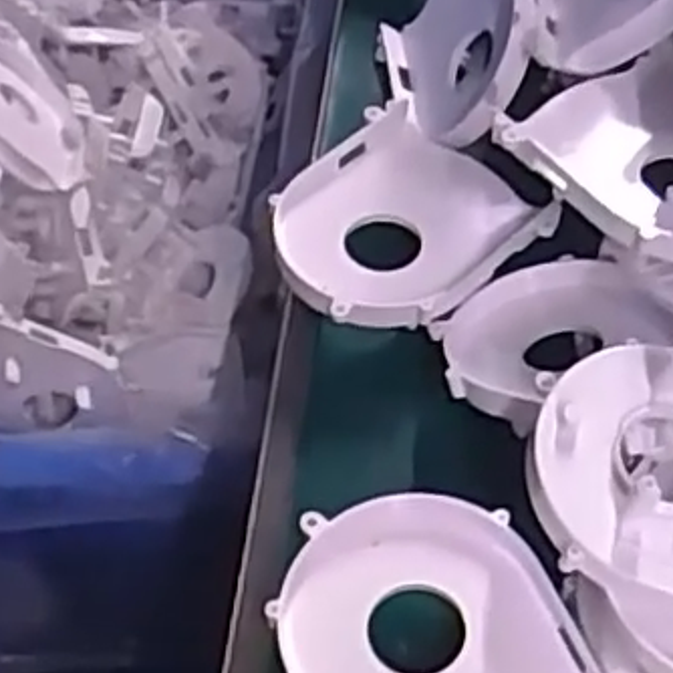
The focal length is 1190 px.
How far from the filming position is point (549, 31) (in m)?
0.379

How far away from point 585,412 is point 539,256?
0.288 feet

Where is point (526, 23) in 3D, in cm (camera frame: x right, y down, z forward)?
(6.0, -9.8, 37.0)

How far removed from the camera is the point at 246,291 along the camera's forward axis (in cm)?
57.1

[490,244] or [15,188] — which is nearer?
[490,244]

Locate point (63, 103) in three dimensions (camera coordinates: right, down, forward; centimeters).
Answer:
(-12.7, -10.9, 57.5)

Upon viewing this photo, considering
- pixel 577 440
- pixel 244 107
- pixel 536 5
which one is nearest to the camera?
pixel 577 440

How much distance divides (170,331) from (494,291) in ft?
0.846

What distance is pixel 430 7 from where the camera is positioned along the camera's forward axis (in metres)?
0.427

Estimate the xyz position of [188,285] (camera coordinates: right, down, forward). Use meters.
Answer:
(-0.072, -0.025, 0.593)

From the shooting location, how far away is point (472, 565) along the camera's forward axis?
0.969 ft

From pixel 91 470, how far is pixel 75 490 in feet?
0.037

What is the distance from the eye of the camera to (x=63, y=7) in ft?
2.271

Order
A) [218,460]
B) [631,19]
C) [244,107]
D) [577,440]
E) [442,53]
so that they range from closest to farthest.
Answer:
1. [577,440]
2. [631,19]
3. [442,53]
4. [218,460]
5. [244,107]

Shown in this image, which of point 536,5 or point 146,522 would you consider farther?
point 146,522

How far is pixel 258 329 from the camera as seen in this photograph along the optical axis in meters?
0.556

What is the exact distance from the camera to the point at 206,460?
499 mm

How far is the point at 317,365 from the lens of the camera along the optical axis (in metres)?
0.358

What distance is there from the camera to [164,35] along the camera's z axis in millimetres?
684

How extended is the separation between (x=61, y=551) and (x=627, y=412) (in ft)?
1.002

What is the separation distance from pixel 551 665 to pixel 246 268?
0.331m

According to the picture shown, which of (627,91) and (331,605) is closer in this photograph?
(331,605)

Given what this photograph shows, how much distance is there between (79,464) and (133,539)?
38mm
